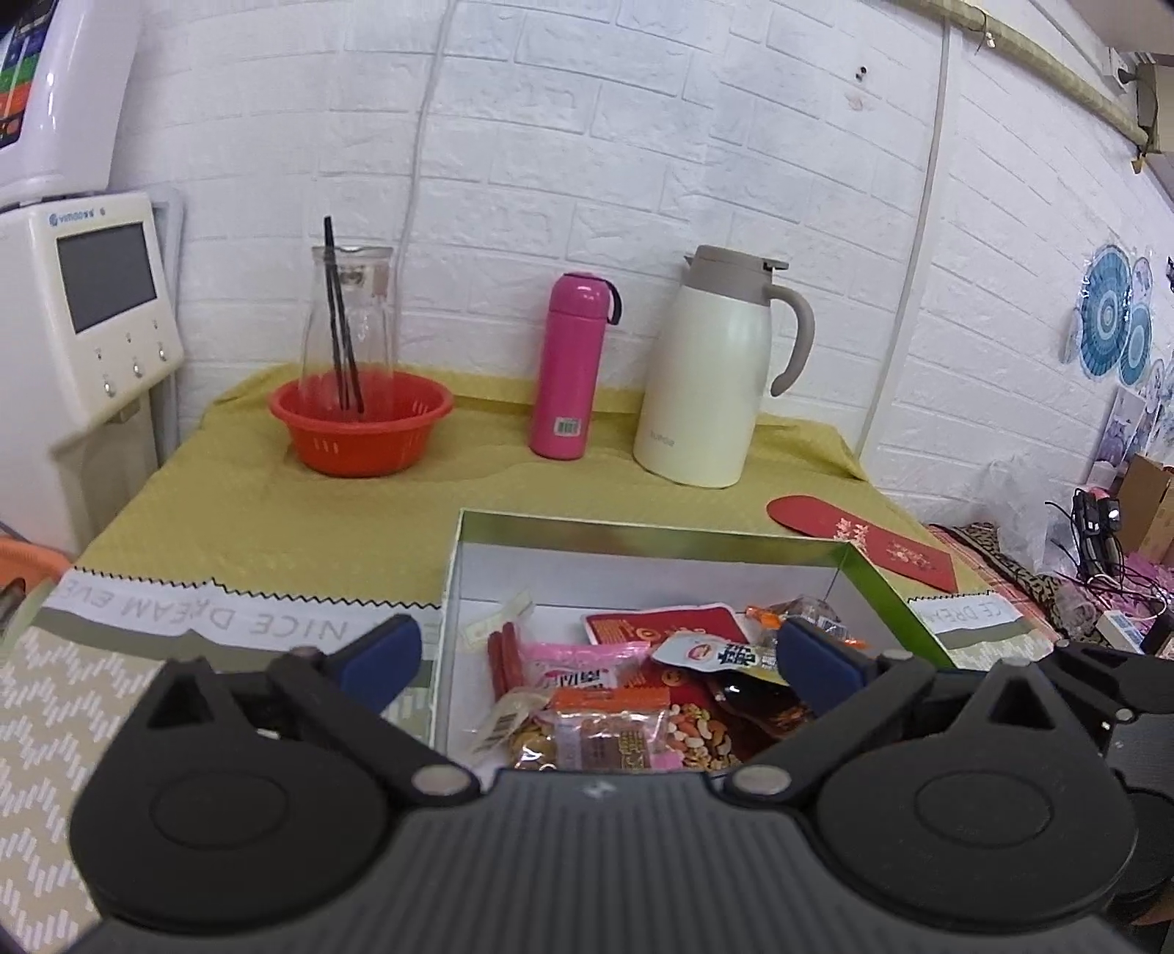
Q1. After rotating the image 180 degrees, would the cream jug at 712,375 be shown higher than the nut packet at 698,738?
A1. No.

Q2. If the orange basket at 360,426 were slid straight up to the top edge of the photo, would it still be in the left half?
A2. Yes.

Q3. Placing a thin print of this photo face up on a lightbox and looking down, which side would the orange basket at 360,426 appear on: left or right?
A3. Left.

